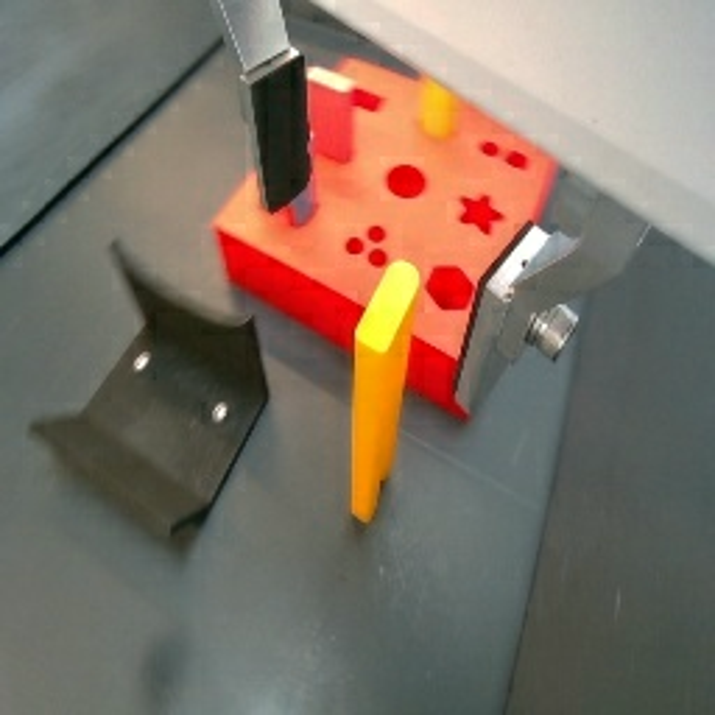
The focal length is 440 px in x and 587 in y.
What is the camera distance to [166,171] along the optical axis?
0.458 meters

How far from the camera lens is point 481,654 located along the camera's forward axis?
0.260m

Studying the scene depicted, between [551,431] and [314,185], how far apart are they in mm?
235

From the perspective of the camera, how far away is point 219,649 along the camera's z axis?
0.261m

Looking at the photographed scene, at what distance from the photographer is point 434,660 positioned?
0.259 m

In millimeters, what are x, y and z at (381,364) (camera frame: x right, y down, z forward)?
(13, 2, 180)

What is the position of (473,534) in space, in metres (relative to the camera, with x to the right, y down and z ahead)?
(0.084, 0.090, 0.292)

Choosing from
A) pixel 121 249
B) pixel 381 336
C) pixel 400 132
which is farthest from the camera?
pixel 400 132

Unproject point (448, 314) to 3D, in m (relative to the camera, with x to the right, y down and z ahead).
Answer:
(0.071, -0.023, 0.311)

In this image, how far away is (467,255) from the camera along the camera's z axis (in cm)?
33.6

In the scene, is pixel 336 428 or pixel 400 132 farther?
pixel 400 132

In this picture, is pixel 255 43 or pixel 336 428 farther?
pixel 336 428

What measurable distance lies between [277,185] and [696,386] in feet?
0.885

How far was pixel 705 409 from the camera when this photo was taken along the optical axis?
0.252 meters

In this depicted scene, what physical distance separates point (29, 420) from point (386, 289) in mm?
302

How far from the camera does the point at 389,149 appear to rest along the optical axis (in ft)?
1.296

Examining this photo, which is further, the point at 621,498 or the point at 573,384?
the point at 573,384

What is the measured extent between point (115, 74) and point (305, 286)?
33.4 cm

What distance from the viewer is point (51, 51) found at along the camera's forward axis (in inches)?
17.49

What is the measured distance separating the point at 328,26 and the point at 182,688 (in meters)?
0.598

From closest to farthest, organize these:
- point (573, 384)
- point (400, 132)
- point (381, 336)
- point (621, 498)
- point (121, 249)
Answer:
point (381, 336), point (621, 498), point (121, 249), point (573, 384), point (400, 132)

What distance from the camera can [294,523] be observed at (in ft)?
0.968

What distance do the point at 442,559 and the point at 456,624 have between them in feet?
0.098
